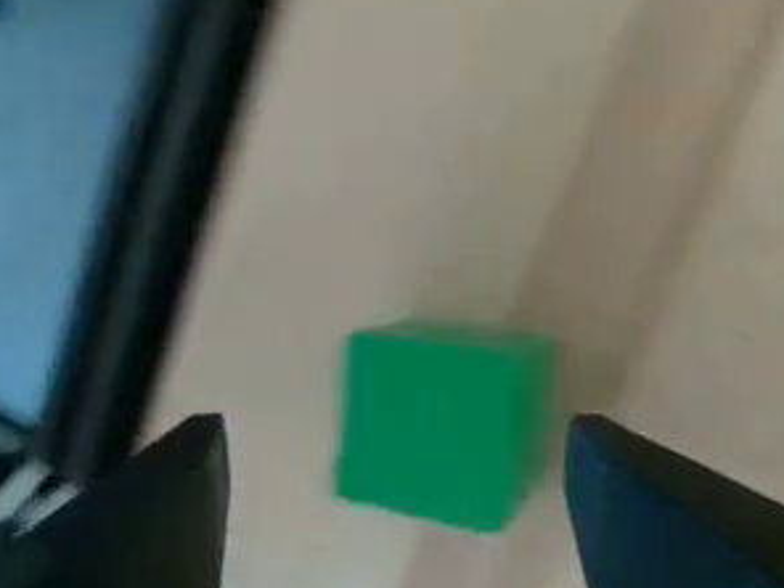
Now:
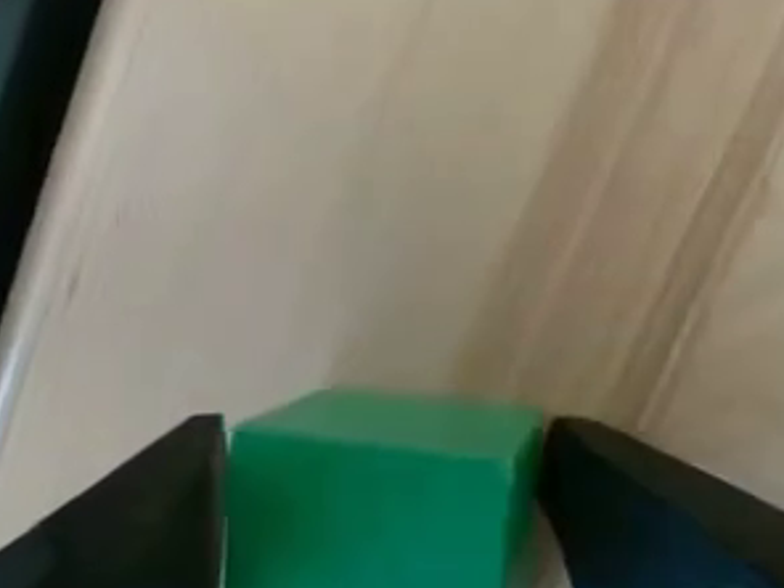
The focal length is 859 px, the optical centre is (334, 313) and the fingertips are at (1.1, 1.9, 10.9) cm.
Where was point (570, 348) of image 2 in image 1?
[584, 294]
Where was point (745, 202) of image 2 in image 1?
[706, 195]
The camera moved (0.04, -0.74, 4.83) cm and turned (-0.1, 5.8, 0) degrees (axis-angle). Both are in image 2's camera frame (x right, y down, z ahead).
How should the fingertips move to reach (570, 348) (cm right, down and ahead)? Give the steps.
Same point in image 1: (584, 294)
Lens distortion: small
Without the rotation = (584, 294) rotated by (0.1, -5.8, 0) degrees = (492, 293)
Parallax in x = 492 - 570 = -78 px
Pixels from centre = 492 - 334 = 158 px
Depth = (focal length × move right - pixels from centre × move ahead) / parallax = (859 × 0.04 - 158 × 4.83) / (-78) = (34.36 - 763.14) / (-78) = -728.78 / (-78) = 9.3 cm
Right of the camera = (x - centre x) × depth / focal length = (570 - 334) × 9.3 / 859 = 2.6 cm
Down from the camera = (y - centre y) × depth / focal length = (348 - 313) × 9.3 / 859 = 0.4 cm
Offset = (right, down, depth) - fingertips = (2.6, 0.4, 9.3) - (1.1, 1.9, 10.9) = (1.5, -1.5, -1.6) cm
Would the fingertips close on that exact spot? no
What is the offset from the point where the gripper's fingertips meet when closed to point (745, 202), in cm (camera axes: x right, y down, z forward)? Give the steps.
Same point in image 1: (706, 195)
Lens distortion: small
Without the rotation = (706, 195) rotated by (0.1, -5.8, 0) degrees = (607, 198)
Parallax in x = 607 - 745 = -138 px
Pixels from centre = 607 - 334 = 273 px
Depth = (focal length × move right - pixels from centre × move ahead) / parallax = (859 × 0.04 - 273 × 4.83) / (-138) = (34.36 - 1318.59) / (-138) = -1284.23 / (-138) = 9.3 cm
Right of the camera = (x - centre x) × depth / focal length = (745 - 334) × 9.3 / 859 = 4.4 cm
Down from the camera = (y - centre y) × depth / focal length = (202 - 313) × 9.3 / 859 = -1.2 cm
Offset = (right, down, depth) - fingertips = (4.4, -1.2, 9.3) - (1.1, 1.9, 10.9) = (3.3, -3.1, -1.6) cm
Would the fingertips close on that exact spot? no
